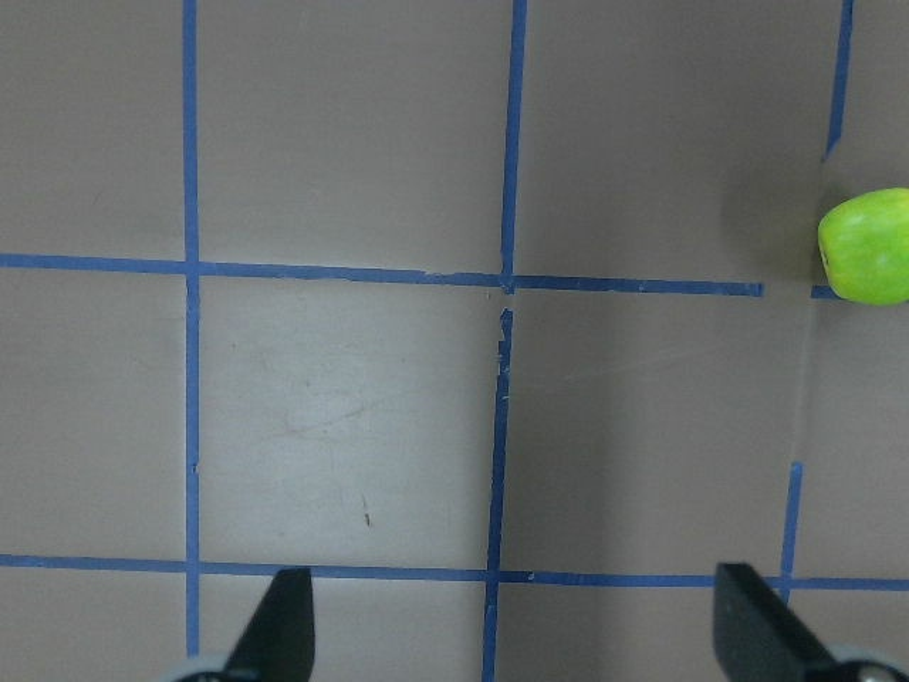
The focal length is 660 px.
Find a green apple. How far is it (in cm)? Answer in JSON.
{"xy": [862, 235], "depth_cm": 45.5}
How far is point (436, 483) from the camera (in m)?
0.523
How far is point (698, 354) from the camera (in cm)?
51.4
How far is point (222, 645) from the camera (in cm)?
53.6
